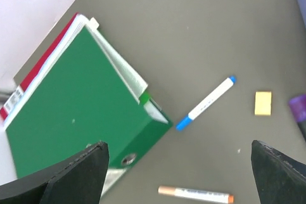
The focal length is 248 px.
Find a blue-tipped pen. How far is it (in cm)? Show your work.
Pixel: (205, 102)
Opposite edges: (176, 129), (235, 77)
Size in pixels = sqrt((235 - 176)^2 + (129 - 77)^2) = 79 px
Actual size: about 12.5 cm
Distance from the camera = focal length * actual size / size in pixels = 248 * 12.5 / 79 = 39.2 cm
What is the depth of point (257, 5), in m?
0.384
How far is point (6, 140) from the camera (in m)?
0.555
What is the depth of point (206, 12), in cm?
41.8
